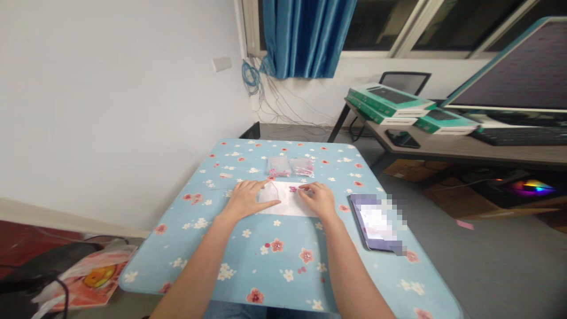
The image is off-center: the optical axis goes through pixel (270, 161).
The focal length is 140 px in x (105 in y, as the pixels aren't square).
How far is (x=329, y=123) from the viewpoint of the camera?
2.093 m

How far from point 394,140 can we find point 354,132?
61.44 inches

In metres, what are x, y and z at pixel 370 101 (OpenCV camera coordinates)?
(0.534, -0.424, 0.758)

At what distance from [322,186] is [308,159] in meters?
0.172

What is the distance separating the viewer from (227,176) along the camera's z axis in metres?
0.468

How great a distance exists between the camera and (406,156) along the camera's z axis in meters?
0.548

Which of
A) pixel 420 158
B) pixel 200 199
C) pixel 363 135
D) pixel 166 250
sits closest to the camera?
pixel 166 250

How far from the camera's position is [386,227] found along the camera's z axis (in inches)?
12.72

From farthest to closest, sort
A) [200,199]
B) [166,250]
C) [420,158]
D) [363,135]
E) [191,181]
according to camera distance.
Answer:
[363,135], [420,158], [191,181], [200,199], [166,250]

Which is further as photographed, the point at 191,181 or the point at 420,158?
the point at 420,158

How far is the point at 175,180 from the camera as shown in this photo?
67.8cm

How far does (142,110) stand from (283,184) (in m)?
0.691

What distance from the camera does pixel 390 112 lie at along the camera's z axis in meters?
0.630

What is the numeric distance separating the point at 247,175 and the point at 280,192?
0.136 meters

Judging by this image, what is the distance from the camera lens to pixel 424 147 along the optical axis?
19.39 inches

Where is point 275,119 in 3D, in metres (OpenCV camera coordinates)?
(0.077, -0.804, 2.082)

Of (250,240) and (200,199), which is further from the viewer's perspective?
(200,199)

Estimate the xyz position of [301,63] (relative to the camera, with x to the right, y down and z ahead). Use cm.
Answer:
(30.7, -128.6, 140.9)

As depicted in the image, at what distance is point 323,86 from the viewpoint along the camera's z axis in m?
1.680

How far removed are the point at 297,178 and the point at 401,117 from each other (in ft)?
1.995

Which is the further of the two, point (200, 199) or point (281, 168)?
point (281, 168)

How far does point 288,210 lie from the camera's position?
1.213ft

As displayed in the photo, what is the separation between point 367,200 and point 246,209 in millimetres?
342
